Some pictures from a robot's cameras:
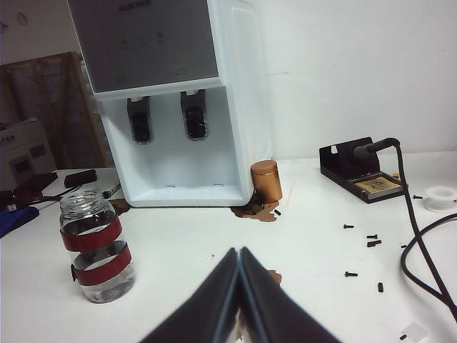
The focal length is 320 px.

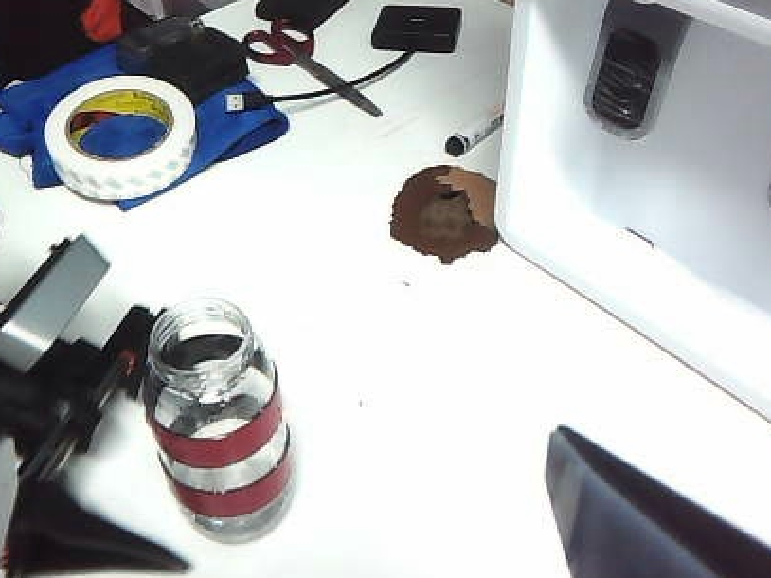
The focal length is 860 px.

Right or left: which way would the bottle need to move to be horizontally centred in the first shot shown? right
